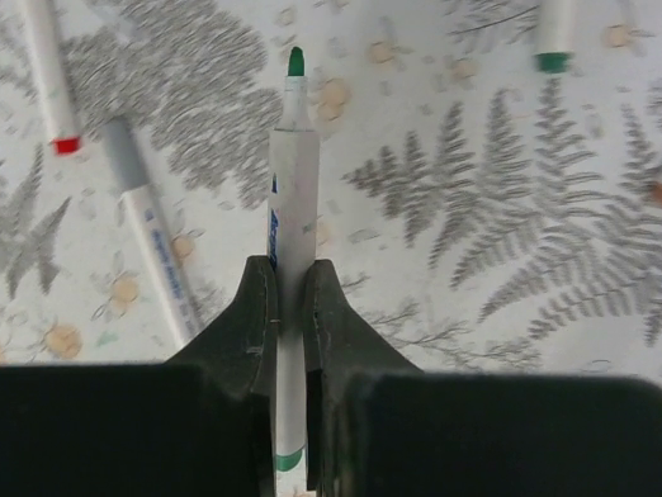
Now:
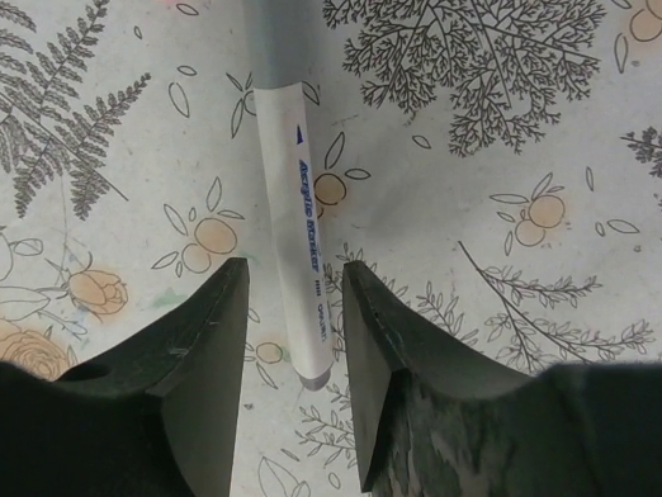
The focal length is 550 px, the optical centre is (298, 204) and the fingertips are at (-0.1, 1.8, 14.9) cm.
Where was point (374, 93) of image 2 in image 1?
[190, 183]
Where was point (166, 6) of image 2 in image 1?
[70, 159]
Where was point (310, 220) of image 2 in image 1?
[168, 266]
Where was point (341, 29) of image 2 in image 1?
[163, 151]
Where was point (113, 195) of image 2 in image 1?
[61, 276]
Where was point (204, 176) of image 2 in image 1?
[110, 253]
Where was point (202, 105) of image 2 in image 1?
[99, 211]
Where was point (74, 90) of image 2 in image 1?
[31, 216]
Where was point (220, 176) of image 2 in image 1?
[118, 251]
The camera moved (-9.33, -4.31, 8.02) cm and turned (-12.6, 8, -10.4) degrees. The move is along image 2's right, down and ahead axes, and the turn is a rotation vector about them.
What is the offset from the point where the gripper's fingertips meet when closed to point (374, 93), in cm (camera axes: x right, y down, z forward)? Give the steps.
In image 1: (190, 183)
Lens distortion: small
With the camera's turn undone = (190, 183) rotated by (12.6, -8, 10.4) degrees = (119, 28)
Parallax in x = 119 - 374 = -255 px
Pixels from centre = 119 - 298 = -179 px
Depth = (focal length × move right - pixels from centre × move ahead) / parallax = (550 × (-9.33) - (-179) × 8.02) / (-255) = (-5131.5 - (-1435.58)) / (-255) = -3695.92 / (-255) = 14.5 cm
Right of the camera = (x - centre x) × depth / focal length = (374 - 298) × 14.5 / 550 = 2.0 cm
Down from the camera = (y - centre y) × depth / focal length = (93 - 204) × 14.5 / 550 = -2.9 cm
From the fingertips = (right, down, depth) - fingertips = (2.0, -2.9, 14.5) - (-0.1, 1.8, 14.9) = (2.1, -4.7, -0.4) cm
Between the fingers? no
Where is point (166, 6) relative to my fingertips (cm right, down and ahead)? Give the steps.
In image 1: (70, 159)
Lens distortion: small
With the camera's turn undone = (70, 159) rotated by (12.6, -8, 10.4) degrees = (-16, -29)
Parallax in x = -16 - 166 = -182 px
Pixels from centre = -16 - 298 = -314 px
Depth = (focal length × move right - pixels from centre × move ahead) / parallax = (550 × (-9.33) - (-314) × 8.02) / (-182) = (-5131.5 - (-2518.28)) / (-182) = -2613.22 / (-182) = 14.4 cm
Right of the camera = (x - centre x) × depth / focal length = (166 - 298) × 14.4 / 550 = -3.5 cm
Down from the camera = (y - centre y) × depth / focal length = (6 - 204) × 14.4 / 550 = -5.2 cm
From the fingertips = (right, down, depth) - fingertips = (-3.5, -5.2, 14.4) - (-0.1, 1.8, 14.9) = (-3.4, -7.0, -0.5) cm
Between the fingers? no
